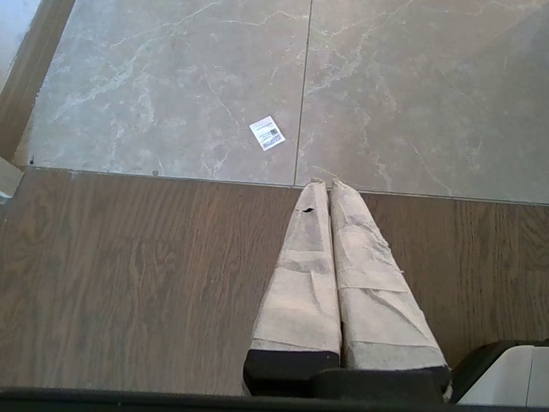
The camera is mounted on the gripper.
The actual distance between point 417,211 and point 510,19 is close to 57.3 centimeters.
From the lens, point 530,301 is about 63.3 centimeters away.
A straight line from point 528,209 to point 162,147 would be 74.6 centimeters long.
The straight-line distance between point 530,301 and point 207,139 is 69.2 centimeters.
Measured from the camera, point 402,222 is 70.2 centimeters away.
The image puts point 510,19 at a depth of 87.4 centimeters.
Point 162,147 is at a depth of 79.4 centimeters.
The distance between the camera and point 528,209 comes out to 69.4 centimeters.
